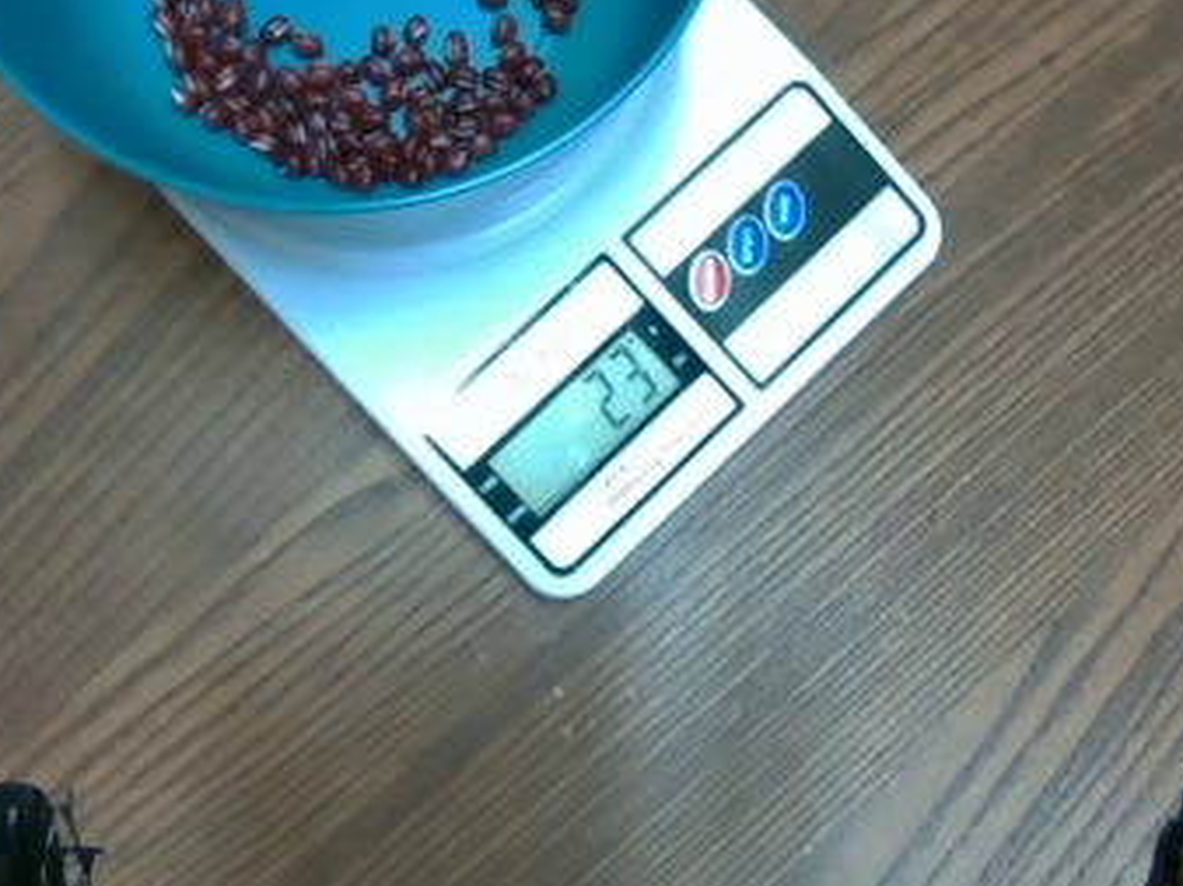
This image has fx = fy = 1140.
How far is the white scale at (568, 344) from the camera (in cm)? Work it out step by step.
Real size ≈ 15.2 cm
Edge pixels: (367, 407), (776, 25)
Size in pixels = sqrt((776 - 367)^2 + (407 - 25)^2) = 560 px
Depth = focal length * real size / size in pixels = 1140 * 15.2 / 560 = 30.9 cm
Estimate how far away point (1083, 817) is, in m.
0.32
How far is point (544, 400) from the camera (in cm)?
29.7
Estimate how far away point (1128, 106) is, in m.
0.34
